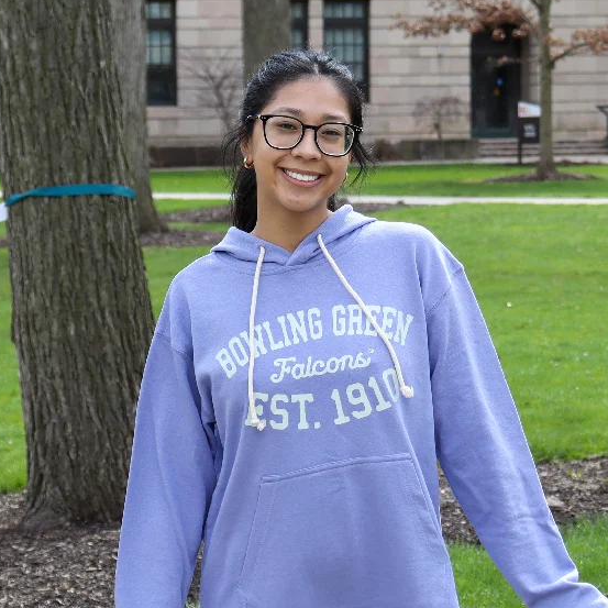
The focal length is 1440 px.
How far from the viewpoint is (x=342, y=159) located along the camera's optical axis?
9.34ft

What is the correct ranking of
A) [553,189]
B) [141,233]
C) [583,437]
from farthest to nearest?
1. [553,189]
2. [141,233]
3. [583,437]

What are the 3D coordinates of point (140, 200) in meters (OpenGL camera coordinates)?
(-1.97, 1.24, -17.34)

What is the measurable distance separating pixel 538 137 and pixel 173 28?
10.1 metres

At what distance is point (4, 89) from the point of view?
6051 mm

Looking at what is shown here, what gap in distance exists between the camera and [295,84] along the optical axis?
285cm

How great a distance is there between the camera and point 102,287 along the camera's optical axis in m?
6.12

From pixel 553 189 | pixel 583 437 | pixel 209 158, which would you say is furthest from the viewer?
pixel 209 158

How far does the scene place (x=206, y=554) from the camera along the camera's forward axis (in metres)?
2.73

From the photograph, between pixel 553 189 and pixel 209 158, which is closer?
pixel 553 189

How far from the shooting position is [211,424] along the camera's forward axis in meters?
2.81

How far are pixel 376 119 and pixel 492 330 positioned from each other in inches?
1096

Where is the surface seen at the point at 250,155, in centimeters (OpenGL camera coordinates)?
(-11, 31, -301)

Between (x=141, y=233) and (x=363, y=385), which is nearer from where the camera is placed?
(x=363, y=385)

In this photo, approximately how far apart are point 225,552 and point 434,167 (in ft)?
99.8

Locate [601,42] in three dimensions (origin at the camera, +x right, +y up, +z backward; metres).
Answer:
(5.74, 5.04, -27.66)

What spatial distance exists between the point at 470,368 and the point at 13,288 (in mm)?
3825

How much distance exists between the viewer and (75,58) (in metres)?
6.04

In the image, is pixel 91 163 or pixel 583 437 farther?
pixel 583 437

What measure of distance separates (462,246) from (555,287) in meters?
2.88

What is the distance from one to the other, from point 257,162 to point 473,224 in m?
15.6

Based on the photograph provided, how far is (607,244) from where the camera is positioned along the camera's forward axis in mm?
16496

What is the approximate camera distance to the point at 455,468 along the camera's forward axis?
2.80 metres
